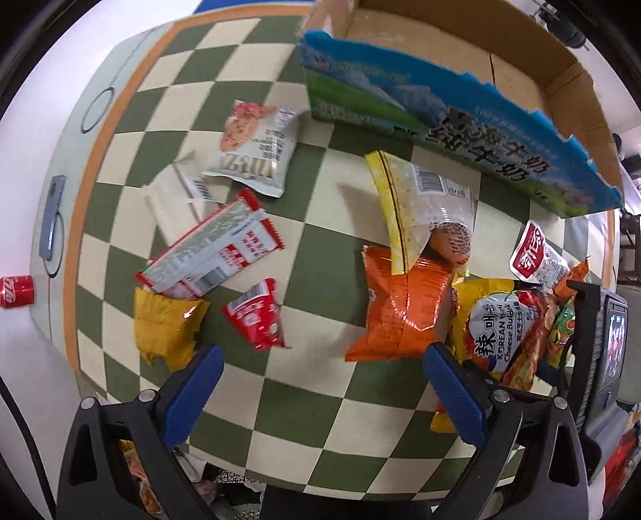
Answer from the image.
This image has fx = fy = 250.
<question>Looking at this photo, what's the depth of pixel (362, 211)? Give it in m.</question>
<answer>Approximately 0.224 m</answer>
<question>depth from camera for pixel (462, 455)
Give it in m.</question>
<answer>Approximately 0.226 m</answer>
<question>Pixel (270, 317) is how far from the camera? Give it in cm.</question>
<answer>Approximately 21.9 cm</answer>
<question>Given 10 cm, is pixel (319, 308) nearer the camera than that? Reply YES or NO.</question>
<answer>NO</answer>
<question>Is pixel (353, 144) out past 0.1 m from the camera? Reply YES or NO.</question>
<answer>YES</answer>
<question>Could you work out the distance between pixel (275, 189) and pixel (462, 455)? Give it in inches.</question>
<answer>Approximately 16.2 in</answer>
